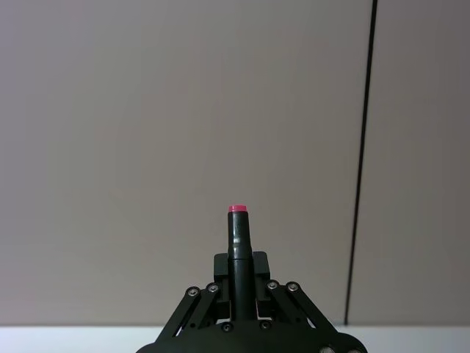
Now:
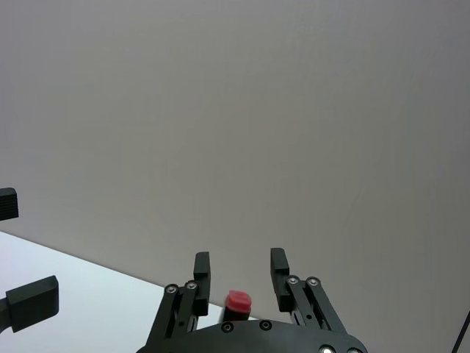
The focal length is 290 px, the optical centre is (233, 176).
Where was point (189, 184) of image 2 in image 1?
[67, 236]
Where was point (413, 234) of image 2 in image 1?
[282, 223]
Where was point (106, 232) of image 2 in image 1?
[14, 298]
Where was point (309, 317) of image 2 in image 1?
on the gripper
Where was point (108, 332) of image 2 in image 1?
out of view
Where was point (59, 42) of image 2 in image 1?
out of view
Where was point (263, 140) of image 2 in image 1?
[114, 179]
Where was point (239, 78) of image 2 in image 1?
[61, 126]
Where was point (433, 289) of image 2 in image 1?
[316, 261]
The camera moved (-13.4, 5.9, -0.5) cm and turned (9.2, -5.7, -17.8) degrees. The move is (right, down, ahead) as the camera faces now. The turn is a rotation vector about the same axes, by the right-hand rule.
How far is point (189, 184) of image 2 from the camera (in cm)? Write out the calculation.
In image 1: (67, 236)
Lens distortion: small
Without the rotation = (67, 236) rotated by (-9.2, 5.7, 17.8) degrees = (82, 232)
Parallax in x = 82 - 189 = -107 px
Pixels from centre = 82 - 233 = -151 px
Depth = (focal length × move right - pixels from centre × move ahead) / parallax = (290 × (-13.4) - (-151) × (-0.5)) / (-107) = (-3886 - 75.5) / (-107) = -3961.5 / (-107) = 37.0 cm
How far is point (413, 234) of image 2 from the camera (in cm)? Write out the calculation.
In image 1: (282, 223)
Lens distortion: small
Without the rotation = (282, 223) rotated by (-9.2, 5.7, 17.8) degrees = (289, 292)
Parallax in x = 289 - 413 = -124 px
Pixels from centre = 289 - 233 = 56 px
Depth = (focal length × move right - pixels from centre × move ahead) / parallax = (290 × (-13.4) - 56 × (-0.5)) / (-124) = (-3886 - (-28)) / (-124) = -3858 / (-124) = 31.1 cm
